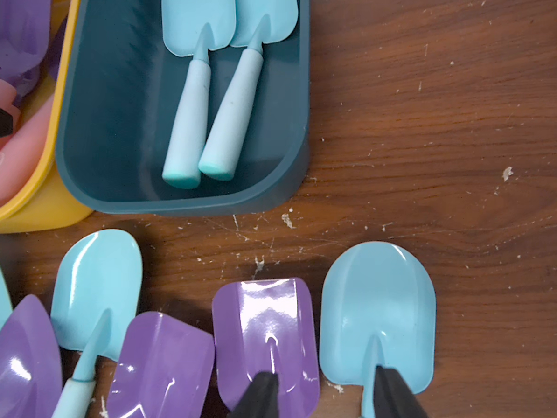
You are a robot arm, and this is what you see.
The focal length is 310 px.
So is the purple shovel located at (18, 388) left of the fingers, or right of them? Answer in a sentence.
The side of the gripper that the purple shovel located at (18, 388) is on is the left.
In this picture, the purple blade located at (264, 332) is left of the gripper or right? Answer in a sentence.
With respect to the fingers, the purple blade located at (264, 332) is located on the left.
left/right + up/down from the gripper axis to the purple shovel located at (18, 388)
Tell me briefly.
Shift 22.5 centimeters left and 12.8 centimeters down.
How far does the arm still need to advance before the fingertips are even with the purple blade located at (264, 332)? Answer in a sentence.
Looking down the gripper's axis, the fingertips are behind the purple blade located at (264, 332) by 9.3 centimeters.
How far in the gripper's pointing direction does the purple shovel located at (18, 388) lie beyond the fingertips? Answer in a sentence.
Along the gripper's pointing direction, the purple shovel located at (18, 388) lies ahead of the fingertips by 9.0 centimeters.
